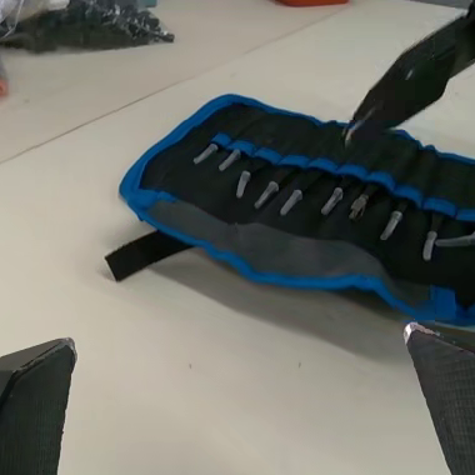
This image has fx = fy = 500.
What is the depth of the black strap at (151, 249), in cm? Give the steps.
True span ~ 3.6 cm
Edges: (110, 269), (174, 238)
Span in the image = sqrt((174 - 110)**2 + (269 - 238)**2) = 71 px
Depth = focal length * true span / span in the image = 500 * 3.6 / 71 = 25.4 cm
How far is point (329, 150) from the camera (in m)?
0.302
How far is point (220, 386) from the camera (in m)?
0.186
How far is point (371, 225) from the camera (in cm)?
24.8
